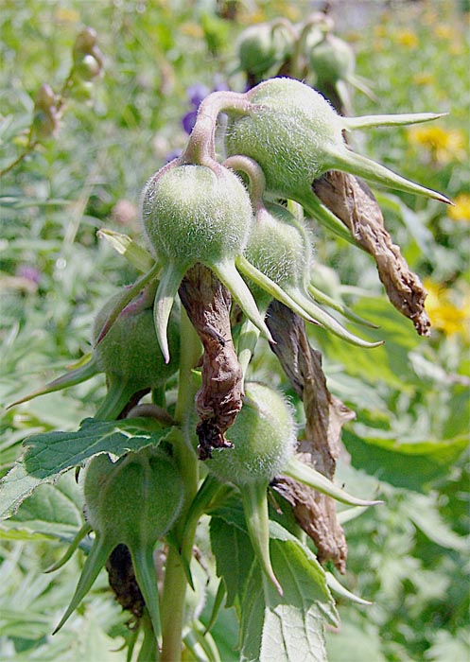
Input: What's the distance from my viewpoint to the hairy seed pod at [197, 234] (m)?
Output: 0.169 m
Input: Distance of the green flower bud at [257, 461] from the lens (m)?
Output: 0.186 m
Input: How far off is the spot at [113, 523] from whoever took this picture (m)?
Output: 0.190 m
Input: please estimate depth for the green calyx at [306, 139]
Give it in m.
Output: 0.181 m
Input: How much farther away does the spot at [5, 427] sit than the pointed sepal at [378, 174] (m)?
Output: 0.083 m
